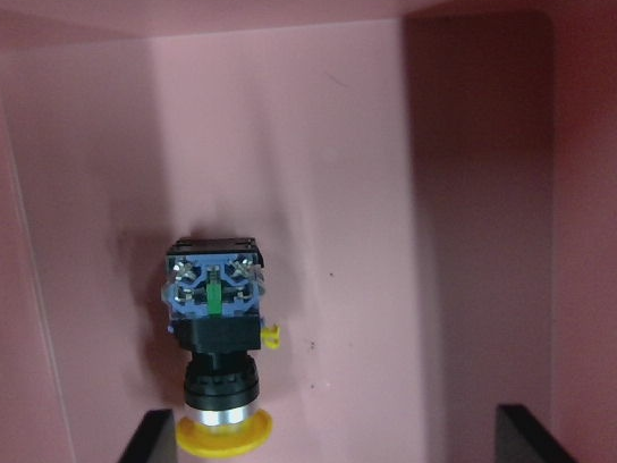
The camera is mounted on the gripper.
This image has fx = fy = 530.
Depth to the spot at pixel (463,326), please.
about 237 millimeters
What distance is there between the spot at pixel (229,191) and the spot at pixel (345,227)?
about 50 millimeters
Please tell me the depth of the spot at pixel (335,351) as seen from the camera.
about 232 millimeters
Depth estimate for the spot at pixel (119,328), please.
about 217 millimeters
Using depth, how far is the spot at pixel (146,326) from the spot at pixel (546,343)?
about 178 millimeters
